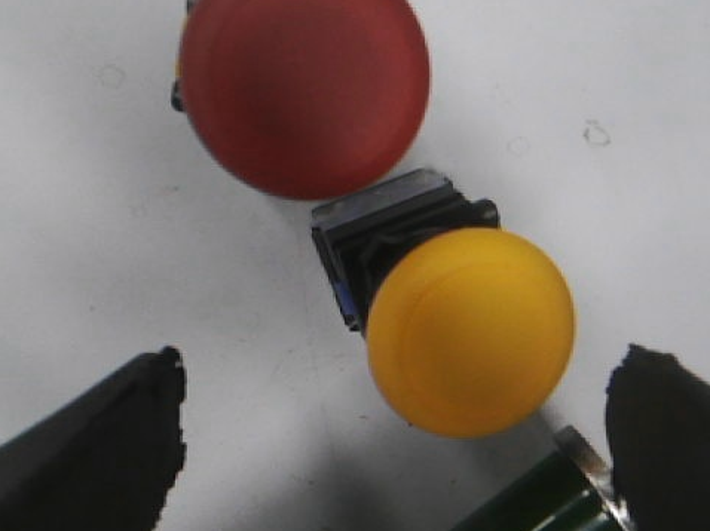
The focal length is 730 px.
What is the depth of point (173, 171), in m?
0.18
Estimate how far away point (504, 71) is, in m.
0.20
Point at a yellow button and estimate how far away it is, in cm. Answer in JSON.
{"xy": [471, 319], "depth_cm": 12.6}
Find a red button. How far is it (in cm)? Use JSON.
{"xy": [306, 70], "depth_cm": 10.8}
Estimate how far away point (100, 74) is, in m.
0.17
